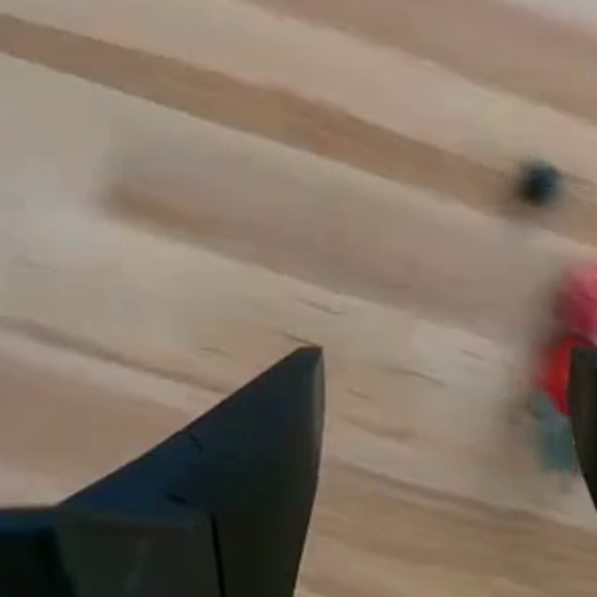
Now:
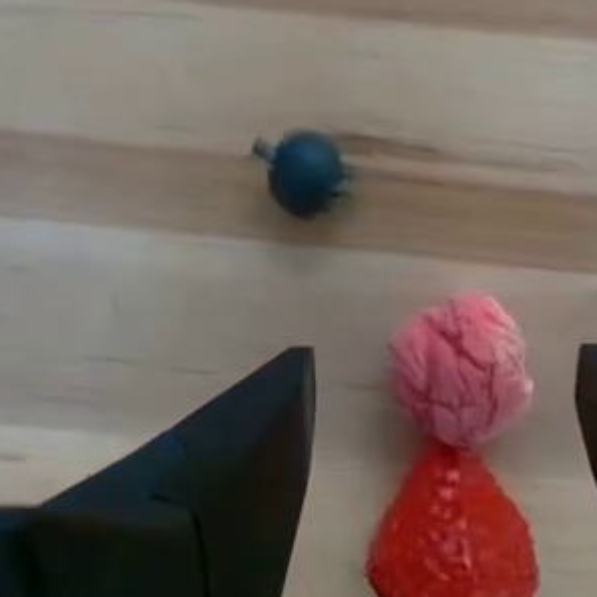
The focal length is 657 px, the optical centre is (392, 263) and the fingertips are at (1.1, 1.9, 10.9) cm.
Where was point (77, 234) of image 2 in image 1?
[405, 190]
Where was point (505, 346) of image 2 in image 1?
out of view
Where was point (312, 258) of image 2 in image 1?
[526, 230]
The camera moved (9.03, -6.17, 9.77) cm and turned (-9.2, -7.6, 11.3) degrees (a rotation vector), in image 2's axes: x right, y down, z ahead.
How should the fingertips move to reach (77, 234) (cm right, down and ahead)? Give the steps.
Same point in image 1: (405, 190)
Lens distortion: small
Corrected for the turn = (405, 190) rotated by (9.2, 7.6, -11.3) degrees = (468, 70)
Disparity in x = 468 - 77 = 391 px
Pixels from centre = 468 - 392 = 76 px
Depth = (focal length × move right - pixels from centre × move ahead) / disparity = (657 × 9.03 - 76 × 9.77) / 391 = (5932.71 - 742.52) / 391 = 5190.19 / 391 = 13.3 cm
Right of the camera = (x - centre x) × depth / focal length = (77 - 392) × 13.3 / 657 = -6.4 cm
Down from the camera = (y - centre y) × depth / focal length = (234 - 263) × 13.3 / 657 = -0.6 cm
From the fingertips = (right, down, depth) - fingertips = (-6.4, -0.6, 13.3) - (1.1, 1.9, 10.9) = (-7.5, -2.5, 2.4) cm
Between the fingers? no
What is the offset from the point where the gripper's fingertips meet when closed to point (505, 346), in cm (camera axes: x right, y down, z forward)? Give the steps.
Same point in image 1: out of view, so can't triangulate
Depth ≈ 11.4 cm
Right of the camera = (x - centre x) × depth / focal length = (505 - 392) × 11.4 / 657 = 2.0 cm
Down from the camera = (y - centre y) × depth / focal length = (346 - 263) × 11.4 / 657 = 1.4 cm
From the fingertips = (right, down, depth) - fingertips = (2.0, 1.4, 11.4) - (1.1, 1.9, 10.9) = (0.9, -0.5, 0.5) cm
Between the fingers? maybe
